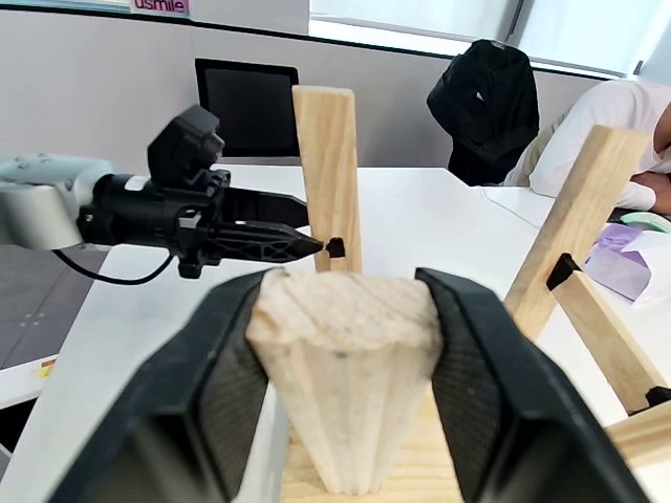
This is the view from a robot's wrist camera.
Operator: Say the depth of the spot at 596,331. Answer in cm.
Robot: 17.2 cm
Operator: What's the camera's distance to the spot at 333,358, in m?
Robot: 0.072 m
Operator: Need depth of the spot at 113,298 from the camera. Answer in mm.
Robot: 344 mm
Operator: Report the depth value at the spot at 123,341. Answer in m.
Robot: 0.300 m
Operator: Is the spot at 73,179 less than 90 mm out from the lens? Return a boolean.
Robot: false
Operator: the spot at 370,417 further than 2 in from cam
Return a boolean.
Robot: true
